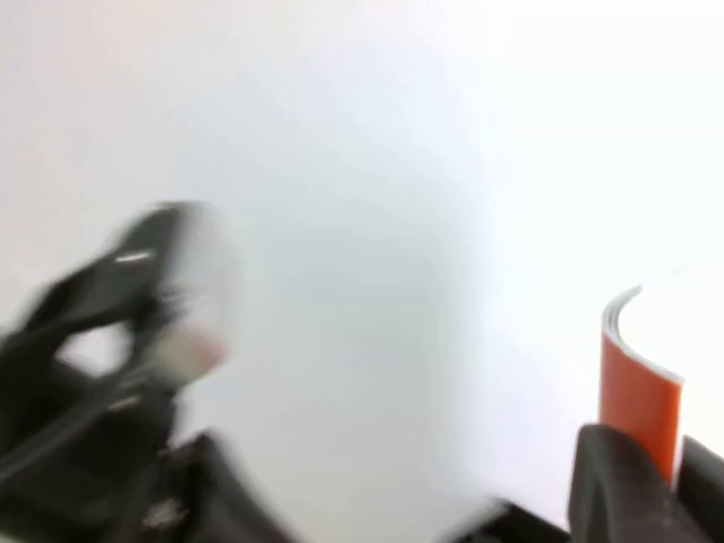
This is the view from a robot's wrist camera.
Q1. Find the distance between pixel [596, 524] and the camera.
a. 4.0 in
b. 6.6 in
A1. a.

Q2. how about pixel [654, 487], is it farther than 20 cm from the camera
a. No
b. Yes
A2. a.

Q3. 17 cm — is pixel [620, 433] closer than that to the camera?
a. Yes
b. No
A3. a.

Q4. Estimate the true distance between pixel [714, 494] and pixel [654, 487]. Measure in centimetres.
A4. 0.9 cm

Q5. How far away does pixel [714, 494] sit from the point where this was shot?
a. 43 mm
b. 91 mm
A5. b.

